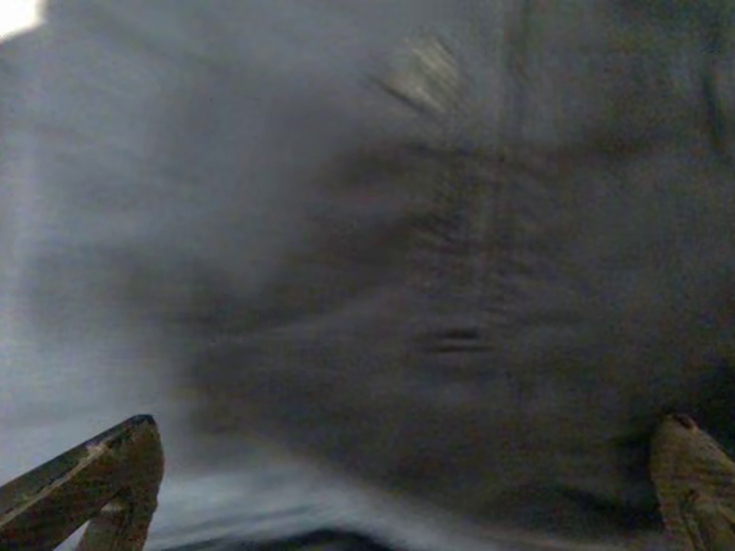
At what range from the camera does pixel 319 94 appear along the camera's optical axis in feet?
0.404

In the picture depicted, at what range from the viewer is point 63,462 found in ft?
0.253

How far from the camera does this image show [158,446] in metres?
0.099

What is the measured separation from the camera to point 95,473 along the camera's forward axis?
0.262 ft

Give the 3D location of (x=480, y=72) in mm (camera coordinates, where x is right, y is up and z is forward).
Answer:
(25, 46, 109)

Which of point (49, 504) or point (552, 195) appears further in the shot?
point (552, 195)

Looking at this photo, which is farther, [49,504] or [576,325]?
[576,325]

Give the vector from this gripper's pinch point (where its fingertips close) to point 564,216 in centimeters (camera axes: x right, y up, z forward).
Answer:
(3.6, 4.7, 0.9)

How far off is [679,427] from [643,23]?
0.281ft

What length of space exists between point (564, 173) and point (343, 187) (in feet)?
0.165

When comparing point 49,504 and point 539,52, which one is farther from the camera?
point 539,52

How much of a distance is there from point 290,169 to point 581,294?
7.4 cm

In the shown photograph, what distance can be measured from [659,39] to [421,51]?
5.2 cm

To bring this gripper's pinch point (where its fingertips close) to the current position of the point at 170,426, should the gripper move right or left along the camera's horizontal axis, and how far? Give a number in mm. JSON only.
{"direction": "left", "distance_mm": 56}

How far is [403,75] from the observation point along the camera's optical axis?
4.57 inches

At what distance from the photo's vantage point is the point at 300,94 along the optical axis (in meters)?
0.125

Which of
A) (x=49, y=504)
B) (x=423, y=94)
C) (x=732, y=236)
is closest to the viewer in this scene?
(x=49, y=504)

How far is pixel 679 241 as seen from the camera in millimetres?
96

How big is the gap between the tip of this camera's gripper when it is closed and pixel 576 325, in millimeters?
45

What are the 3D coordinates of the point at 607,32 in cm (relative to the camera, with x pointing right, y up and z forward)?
(5.3, 5.4, 10.6)

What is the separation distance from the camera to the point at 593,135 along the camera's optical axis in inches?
4.09

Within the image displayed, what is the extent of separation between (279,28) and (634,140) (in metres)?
0.090

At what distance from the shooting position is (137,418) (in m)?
0.094

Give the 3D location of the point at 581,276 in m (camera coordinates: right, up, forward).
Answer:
(0.045, 0.000, 0.101)

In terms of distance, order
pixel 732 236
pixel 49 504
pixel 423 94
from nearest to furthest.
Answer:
1. pixel 49 504
2. pixel 732 236
3. pixel 423 94

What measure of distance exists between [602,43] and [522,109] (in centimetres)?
2.3

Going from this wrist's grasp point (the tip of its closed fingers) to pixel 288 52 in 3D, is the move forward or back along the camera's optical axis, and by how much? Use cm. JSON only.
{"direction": "forward", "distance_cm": 3.2}
